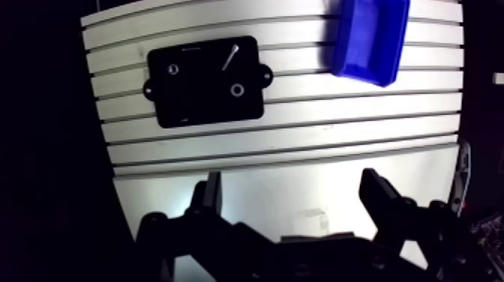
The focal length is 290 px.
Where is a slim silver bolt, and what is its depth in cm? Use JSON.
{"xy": [229, 59], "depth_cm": 49.0}
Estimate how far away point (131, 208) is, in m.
0.613
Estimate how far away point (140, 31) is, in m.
0.485
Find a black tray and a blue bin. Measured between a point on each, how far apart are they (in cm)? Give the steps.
Black tray: at (196, 105), depth ≈ 52.2 cm
Blue bin: at (370, 38), depth ≈ 47.6 cm
Offset in the image plane ≈ 34.9 cm
Depth offset = 52.2 − 47.6 = 4.6 cm
Total distance = √(offset in the image plane² + depth offset²) = √(34.9² + 4.6²) = 35.2 cm
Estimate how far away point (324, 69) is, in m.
0.503
